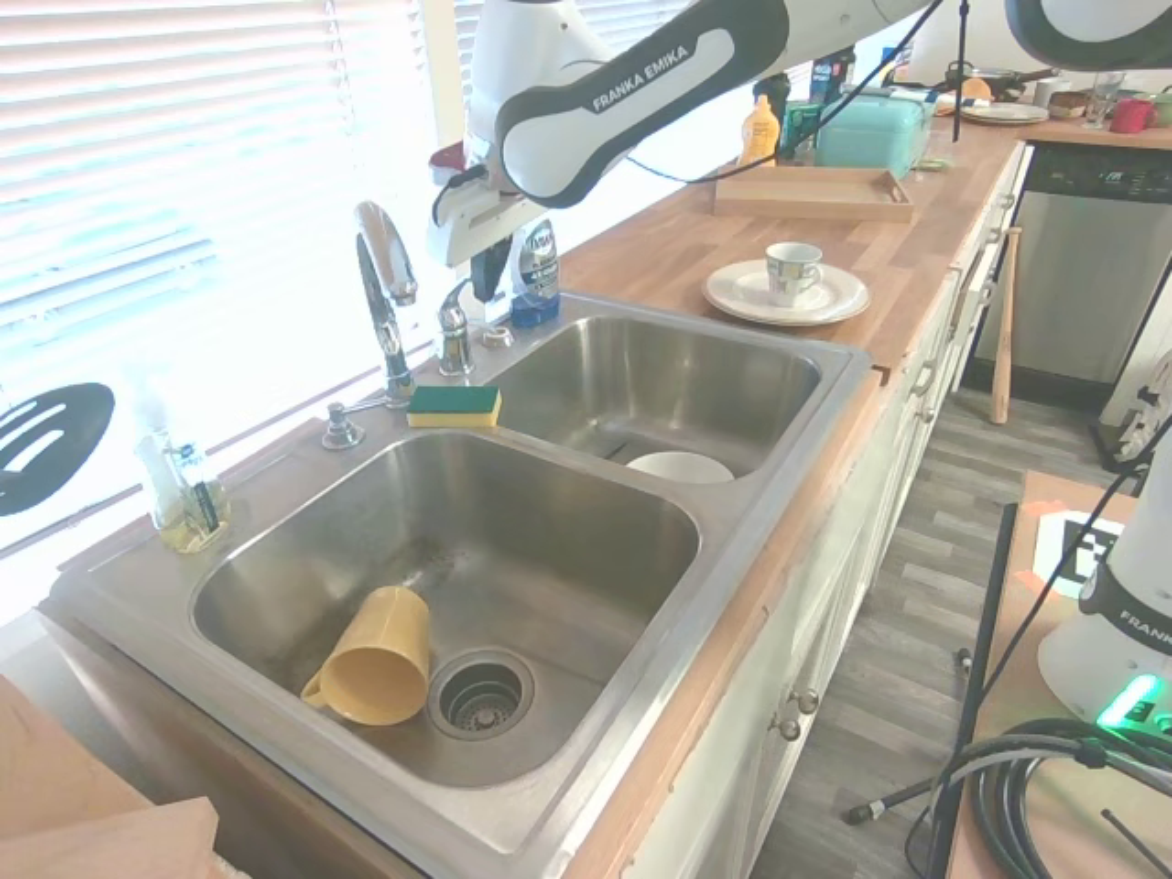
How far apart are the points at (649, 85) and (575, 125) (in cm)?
6.6
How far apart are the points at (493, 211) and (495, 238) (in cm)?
3.6
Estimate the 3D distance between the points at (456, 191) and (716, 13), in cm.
30.8
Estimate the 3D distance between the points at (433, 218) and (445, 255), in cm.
3.7
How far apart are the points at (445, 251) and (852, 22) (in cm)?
41.3
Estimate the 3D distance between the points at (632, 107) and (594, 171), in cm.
6.0
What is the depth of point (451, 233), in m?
0.721
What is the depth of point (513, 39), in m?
0.627
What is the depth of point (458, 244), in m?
0.741
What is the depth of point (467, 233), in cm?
74.3
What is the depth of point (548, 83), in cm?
59.9
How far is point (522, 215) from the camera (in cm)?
81.4
